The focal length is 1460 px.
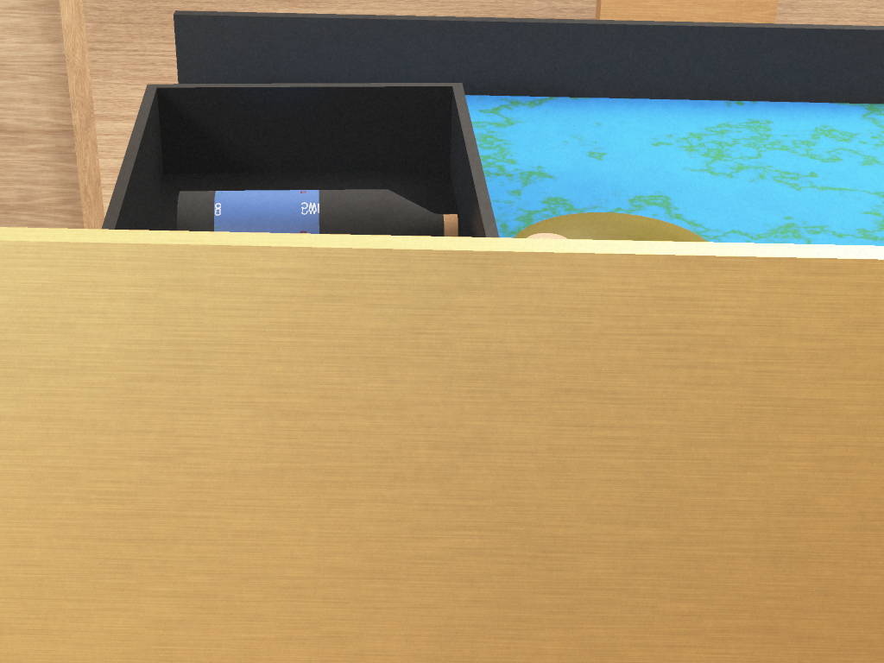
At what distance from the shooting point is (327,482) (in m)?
1.025

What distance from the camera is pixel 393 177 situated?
1.900m

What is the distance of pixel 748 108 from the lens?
216.2 centimetres

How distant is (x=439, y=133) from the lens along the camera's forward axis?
1895 millimetres

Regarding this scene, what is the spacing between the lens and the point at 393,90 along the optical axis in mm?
1862

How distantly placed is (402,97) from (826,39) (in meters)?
0.685

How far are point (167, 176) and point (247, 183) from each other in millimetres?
106

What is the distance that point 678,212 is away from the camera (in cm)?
182.7

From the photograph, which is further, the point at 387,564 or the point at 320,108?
the point at 320,108

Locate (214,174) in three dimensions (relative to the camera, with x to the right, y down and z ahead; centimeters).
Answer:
(-29.5, -20.3, 189.6)

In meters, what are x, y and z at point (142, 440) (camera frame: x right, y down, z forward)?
(-0.207, 0.075, 1.009)

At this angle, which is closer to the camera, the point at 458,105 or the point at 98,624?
the point at 98,624

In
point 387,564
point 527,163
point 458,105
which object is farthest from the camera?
point 527,163

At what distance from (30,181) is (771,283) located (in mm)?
2067

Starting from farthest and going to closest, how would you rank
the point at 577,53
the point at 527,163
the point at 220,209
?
the point at 577,53
the point at 527,163
the point at 220,209

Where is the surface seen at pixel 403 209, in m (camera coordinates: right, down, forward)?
(-0.043, -0.136, 1.631)

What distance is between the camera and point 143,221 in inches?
66.70

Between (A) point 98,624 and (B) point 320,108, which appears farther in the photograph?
(B) point 320,108

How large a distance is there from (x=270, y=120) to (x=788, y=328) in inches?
41.26

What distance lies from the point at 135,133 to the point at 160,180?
6.34 inches

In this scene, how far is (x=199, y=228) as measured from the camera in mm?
1601

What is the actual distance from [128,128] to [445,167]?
92.63 inches

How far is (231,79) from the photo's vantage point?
217.9 centimetres
